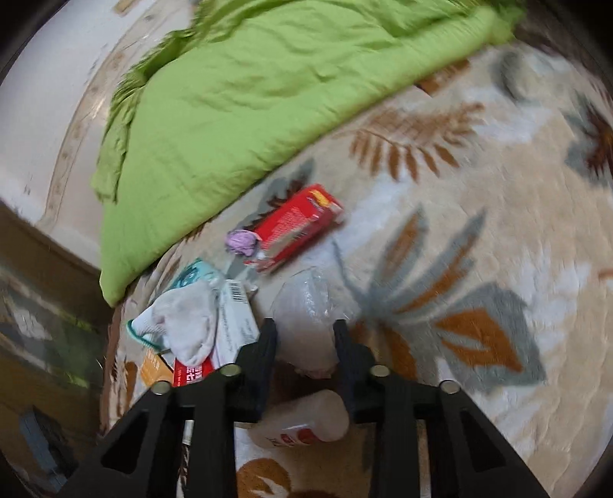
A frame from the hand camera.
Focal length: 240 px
**Is the camera closer to pixel [245, 228] than to pixel [133, 434]?
[A] Yes
[B] No**
B

**closer one? pixel [376, 328] / pixel [201, 130]
[A] pixel [376, 328]
[B] pixel [201, 130]**
A

**How far does pixel [381, 171] lie from the point of view of this shot?
[A] 19.0 cm
[B] 12.6 cm
[C] 28.7 cm
[D] 8.3 cm**
A

**From this vantage point, how far off is pixel [161, 105]?
[A] 52.8 cm
[B] 32.3 cm**
B

**Pixel [259, 300] is less than 8 cm from camera, true?
[A] No
[B] Yes**
A

**In the actual world, pixel [161, 105] is how far from pixel [133, 434]?
[A] 96.3 cm
[B] 27.5 cm
[C] 51.5 cm**
C

**Taking depth into account, what's the distance between pixel [201, 130] and pixel [381, 171]?
[A] 30.5 cm
[B] 16.0 cm
[C] 8.4 cm**
A

